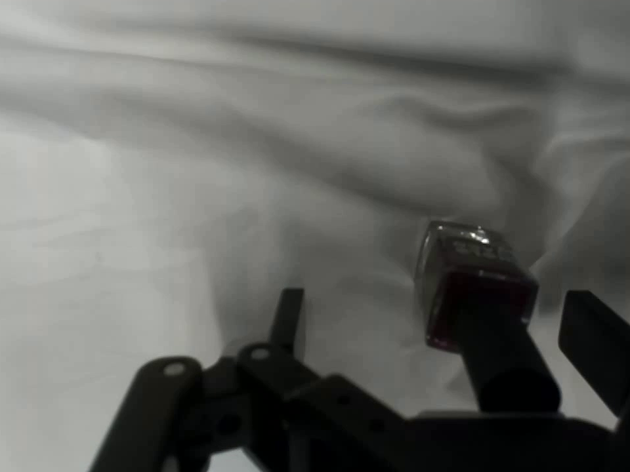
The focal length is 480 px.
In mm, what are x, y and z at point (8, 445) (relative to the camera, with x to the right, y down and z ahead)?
(-133, 92, 218)

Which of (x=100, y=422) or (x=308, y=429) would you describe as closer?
(x=308, y=429)

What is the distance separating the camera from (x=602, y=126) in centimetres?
14.7

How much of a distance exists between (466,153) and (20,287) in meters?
0.174

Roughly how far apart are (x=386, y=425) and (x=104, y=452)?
4.9 cm

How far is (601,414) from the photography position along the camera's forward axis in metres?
0.177

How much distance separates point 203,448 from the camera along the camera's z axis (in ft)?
0.372

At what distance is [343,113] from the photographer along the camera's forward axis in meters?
0.157

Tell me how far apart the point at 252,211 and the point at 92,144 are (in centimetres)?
5.9

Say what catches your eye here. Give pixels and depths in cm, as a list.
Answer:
- standing dark-red nail polish (480, 292): 13.1 cm

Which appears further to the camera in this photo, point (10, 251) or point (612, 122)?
point (10, 251)

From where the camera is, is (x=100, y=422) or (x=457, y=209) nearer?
(x=457, y=209)

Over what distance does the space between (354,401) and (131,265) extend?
123 millimetres

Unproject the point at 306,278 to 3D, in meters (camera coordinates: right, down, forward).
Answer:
(-0.003, 0.016, 0.178)

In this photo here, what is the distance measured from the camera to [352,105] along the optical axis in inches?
6.13

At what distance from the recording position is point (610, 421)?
178 millimetres

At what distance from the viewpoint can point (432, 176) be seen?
16.0cm

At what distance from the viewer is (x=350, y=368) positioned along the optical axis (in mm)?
187
